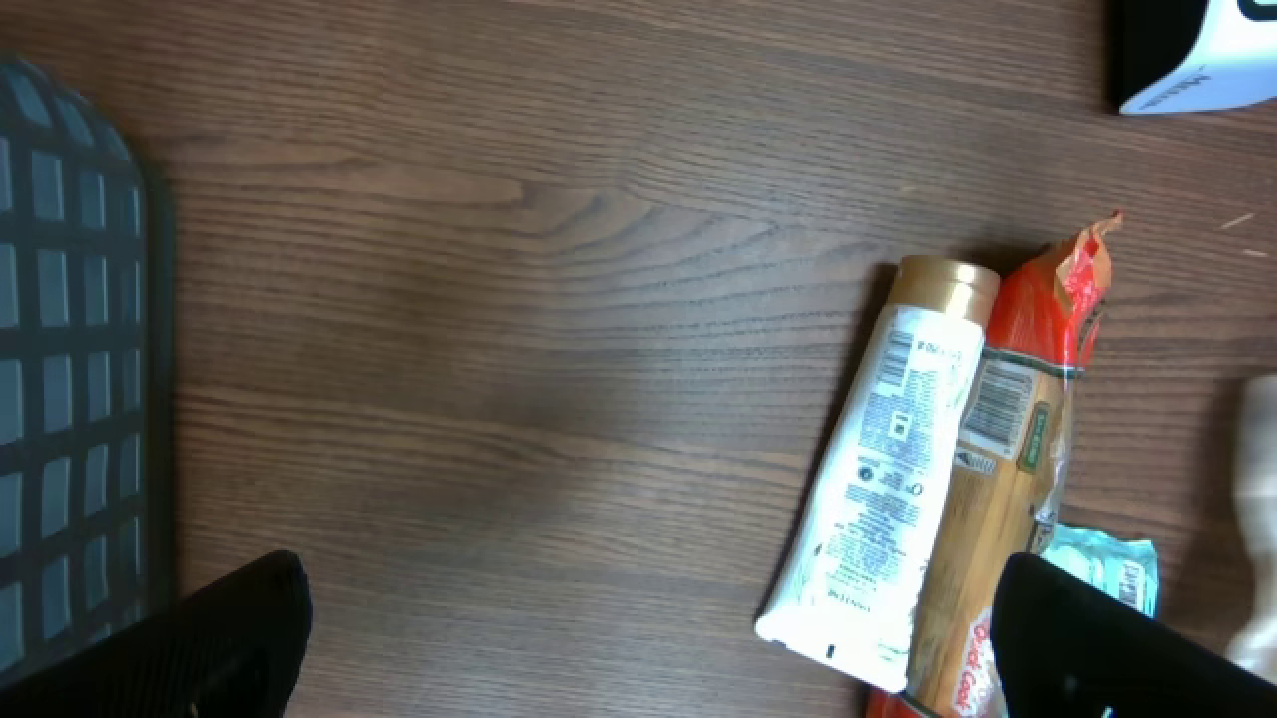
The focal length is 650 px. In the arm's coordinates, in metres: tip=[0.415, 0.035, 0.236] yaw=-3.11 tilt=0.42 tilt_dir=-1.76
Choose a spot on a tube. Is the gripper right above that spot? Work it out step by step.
Tube: pixel (835, 617)
Going straight down, the gripper lands at: (593, 405)
Error right in the image ~ 0.123 m
Error up in the image ~ -0.106 m
Image right, in the arm's axes = (cos(yaw), sin(yaw)) = (cos(-3.11), sin(-3.11)) = (-1.000, -0.032)
Image up, in the arm's axes = (-sin(yaw), cos(yaw)) = (0.032, -1.000)
Move = error right * image right + error up * image up = 0.123 * (-1.000, -0.032) + (-0.106) * (0.032, -1.000) = (-0.126, 0.102) m
Target = tip + move = (0.415, 0.035) + (-0.126, 0.102) = (0.289, 0.137) m
Distance to move = sqrt((-0.126)**2 + 0.102**2) = 0.162 m
Lined up (within 0.02 m)? 0.162 >= 0.02, so no
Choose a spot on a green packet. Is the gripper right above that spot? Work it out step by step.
Green packet: pixel (1114, 565)
Going straight down, the gripper lands at: (593, 405)
Error right in the image ~ 0.278 m
Error up in the image ~ -0.084 m
Image right, in the arm's axes = (cos(yaw), sin(yaw)) = (cos(-3.11), sin(-3.11)) = (-1.000, -0.032)
Image up, in the arm's axes = (-sin(yaw), cos(yaw)) = (0.032, -1.000)
Move = error right * image right + error up * image up = 0.278 * (-1.000, -0.032) + (-0.084) * (0.032, -1.000) = (-0.281, 0.075) m
Target = tip + move = (0.415, 0.035) + (-0.281, 0.075) = (0.134, 0.110) m
Distance to move = sqrt((-0.281)**2 + 0.075**2) = 0.291 m
Lined up (within 0.02 m)? 0.291 >= 0.02, so no
